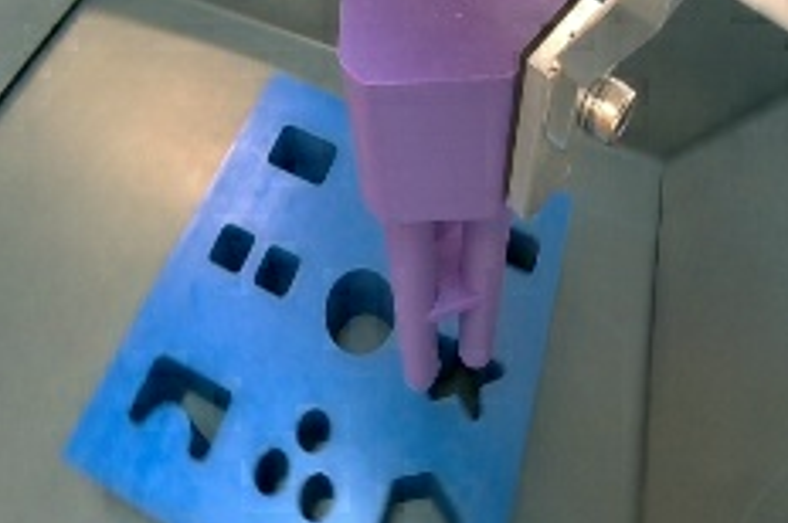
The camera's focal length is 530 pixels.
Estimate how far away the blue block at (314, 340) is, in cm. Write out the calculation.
Physical size ≈ 22.4 cm
Edge pixels: (170, 262), (522, 453)
Apparent size = sqrt((522 - 170)^2 + (453 - 262)^2) = 400 px
Distance from the camera = focal length * physical size / apparent size = 530 * 22.4 / 400 = 29.7 cm
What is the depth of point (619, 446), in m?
0.337
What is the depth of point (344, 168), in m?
0.358
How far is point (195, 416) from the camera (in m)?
0.328
